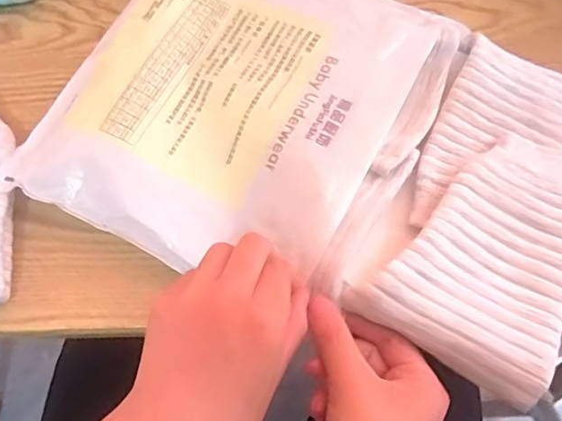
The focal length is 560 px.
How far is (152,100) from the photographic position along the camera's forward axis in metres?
0.407

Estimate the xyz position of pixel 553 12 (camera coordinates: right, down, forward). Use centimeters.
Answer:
(24.0, -17.6, 51.4)

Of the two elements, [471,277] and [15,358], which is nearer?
[471,277]

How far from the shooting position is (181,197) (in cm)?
39.0

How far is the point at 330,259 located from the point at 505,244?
0.117 m

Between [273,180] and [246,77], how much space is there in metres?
0.089

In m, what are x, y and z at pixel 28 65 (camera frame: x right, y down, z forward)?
(-0.225, -0.129, 0.484)

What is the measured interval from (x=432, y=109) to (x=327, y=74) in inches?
3.35

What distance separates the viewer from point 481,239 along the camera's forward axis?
0.373 metres

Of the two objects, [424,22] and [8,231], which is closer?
[8,231]

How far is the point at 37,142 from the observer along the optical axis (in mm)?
403

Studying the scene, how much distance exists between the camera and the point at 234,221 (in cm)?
38.4

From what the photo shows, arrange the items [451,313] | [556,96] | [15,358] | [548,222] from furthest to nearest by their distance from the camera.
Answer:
[15,358] > [556,96] > [548,222] > [451,313]

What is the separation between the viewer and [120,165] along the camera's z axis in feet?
1.266

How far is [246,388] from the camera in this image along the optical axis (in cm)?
27.8

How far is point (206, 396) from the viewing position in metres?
0.271

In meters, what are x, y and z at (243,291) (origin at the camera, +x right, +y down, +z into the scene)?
(-0.020, 0.042, 0.292)

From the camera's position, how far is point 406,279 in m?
0.348

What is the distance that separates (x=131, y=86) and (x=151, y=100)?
0.018m

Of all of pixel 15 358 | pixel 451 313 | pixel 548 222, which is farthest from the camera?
pixel 15 358

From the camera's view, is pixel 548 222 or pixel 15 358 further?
pixel 15 358

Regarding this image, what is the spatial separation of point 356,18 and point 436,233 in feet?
0.623

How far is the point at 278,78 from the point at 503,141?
16.8 centimetres
